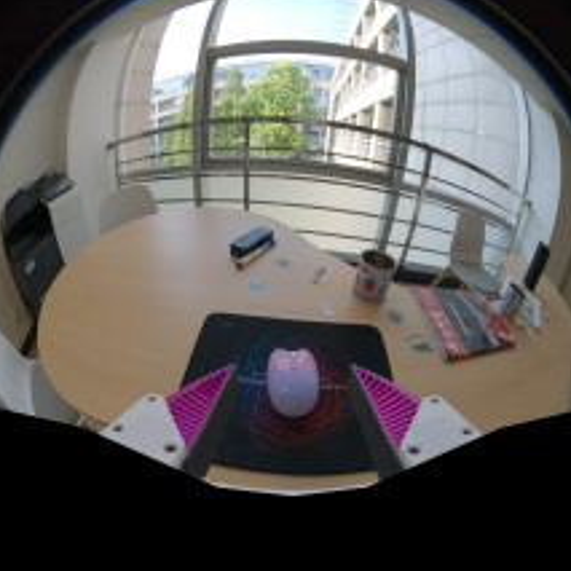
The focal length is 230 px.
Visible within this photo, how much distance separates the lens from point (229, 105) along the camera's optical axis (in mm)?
1302

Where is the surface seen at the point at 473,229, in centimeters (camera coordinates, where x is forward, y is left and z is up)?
(115.0, -124.8, 37.5)

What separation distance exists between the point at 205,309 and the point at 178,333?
2.74 inches

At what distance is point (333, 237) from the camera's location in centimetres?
180.3

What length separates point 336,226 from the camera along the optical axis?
1.756 m

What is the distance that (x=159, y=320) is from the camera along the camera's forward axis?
14.52 inches

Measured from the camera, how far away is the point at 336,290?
0.466 metres

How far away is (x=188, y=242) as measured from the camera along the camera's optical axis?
23.58 inches

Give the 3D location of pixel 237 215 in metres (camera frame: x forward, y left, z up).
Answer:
(0.758, 0.164, 0.235)

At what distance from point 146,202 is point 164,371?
1119 mm

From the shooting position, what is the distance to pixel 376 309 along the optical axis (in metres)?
0.426

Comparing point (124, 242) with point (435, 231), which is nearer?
point (124, 242)

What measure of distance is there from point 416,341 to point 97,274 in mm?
741

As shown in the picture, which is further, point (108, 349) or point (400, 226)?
point (400, 226)

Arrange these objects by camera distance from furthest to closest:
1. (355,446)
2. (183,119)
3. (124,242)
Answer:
(183,119) > (124,242) > (355,446)

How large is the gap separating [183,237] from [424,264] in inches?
76.14

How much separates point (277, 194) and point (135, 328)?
150.2 centimetres

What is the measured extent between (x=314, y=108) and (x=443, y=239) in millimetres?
1466

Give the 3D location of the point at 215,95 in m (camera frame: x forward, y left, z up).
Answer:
(1.250, 0.539, 1.424)

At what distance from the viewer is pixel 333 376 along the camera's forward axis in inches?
12.08

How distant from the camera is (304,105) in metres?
1.258

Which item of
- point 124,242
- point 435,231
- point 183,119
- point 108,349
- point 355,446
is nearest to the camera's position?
point 355,446
